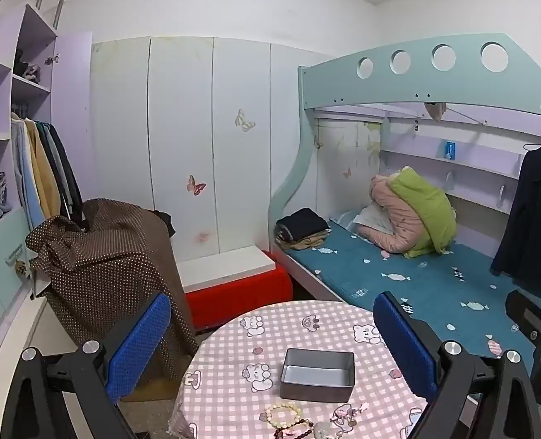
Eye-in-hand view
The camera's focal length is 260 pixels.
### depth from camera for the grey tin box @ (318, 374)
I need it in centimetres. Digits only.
48.1

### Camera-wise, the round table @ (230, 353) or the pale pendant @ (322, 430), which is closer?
pale pendant

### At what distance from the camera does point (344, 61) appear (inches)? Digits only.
46.8

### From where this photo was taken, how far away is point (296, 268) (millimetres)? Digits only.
1585

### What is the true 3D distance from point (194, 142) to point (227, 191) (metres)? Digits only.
0.389

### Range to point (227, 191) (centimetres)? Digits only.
164.0

